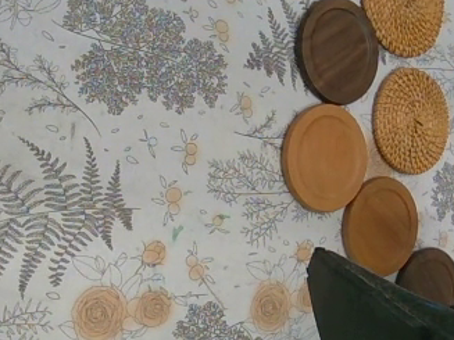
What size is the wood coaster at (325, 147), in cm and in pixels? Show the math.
Actual size: about 8.8 cm
Opposite edges: (324, 104), (324, 211)
Size in the image = 211 - 104 = 107 px
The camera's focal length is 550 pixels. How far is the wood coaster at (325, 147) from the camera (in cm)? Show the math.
Distance from the camera = focal length * actual size / size in the image = 550 * 8.8 / 107 = 45.2 cm
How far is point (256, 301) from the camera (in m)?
0.43
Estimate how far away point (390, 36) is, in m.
0.48
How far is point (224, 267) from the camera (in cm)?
41.7
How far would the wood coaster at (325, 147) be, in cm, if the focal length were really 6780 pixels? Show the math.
Distance from the camera = focal length * actual size / size in the image = 6780 * 8.8 / 107 = 557.6 cm
